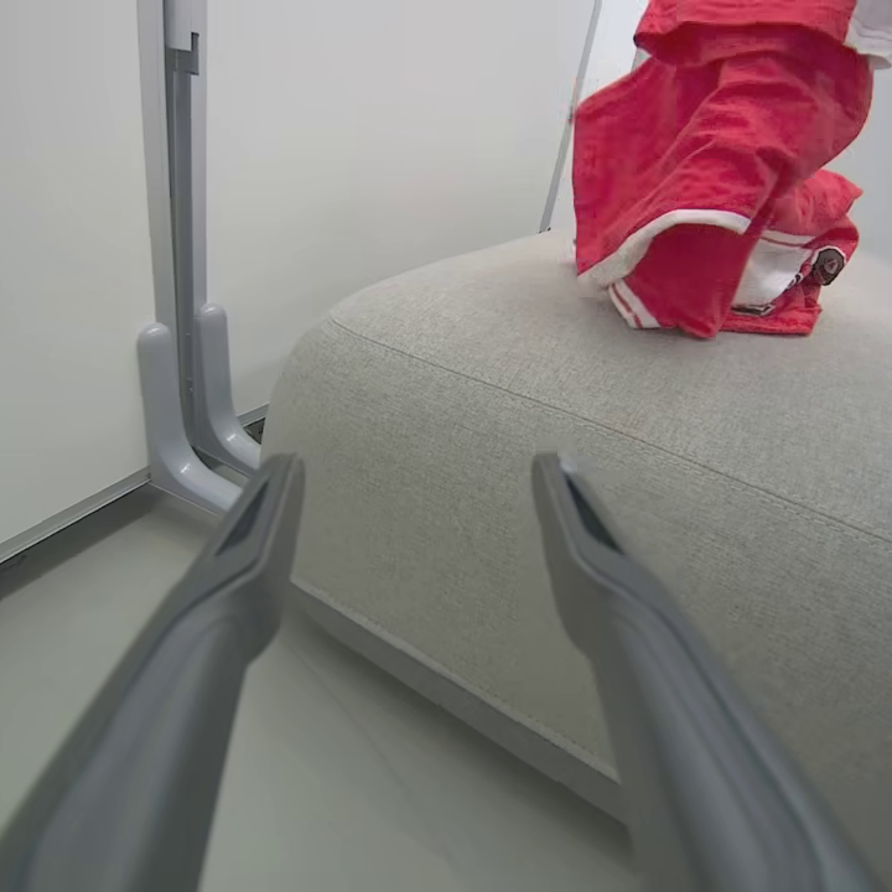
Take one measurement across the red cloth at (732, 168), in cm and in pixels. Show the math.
Real size ~ 15.1 cm
Opposite edges: (574, 168), (819, 168)
Size in pixels = 819 - 574 = 245 px
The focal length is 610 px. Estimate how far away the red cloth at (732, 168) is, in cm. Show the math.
Distance = focal length * real size / size in pixels = 610 * 15.1 / 245 = 37.6 cm
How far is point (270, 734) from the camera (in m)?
0.504
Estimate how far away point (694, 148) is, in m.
0.365
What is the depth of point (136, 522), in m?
0.699
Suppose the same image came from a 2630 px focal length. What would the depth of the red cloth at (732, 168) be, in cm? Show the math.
Distance = focal length * real size / size in pixels = 2630 * 15.1 / 245 = 162.1 cm
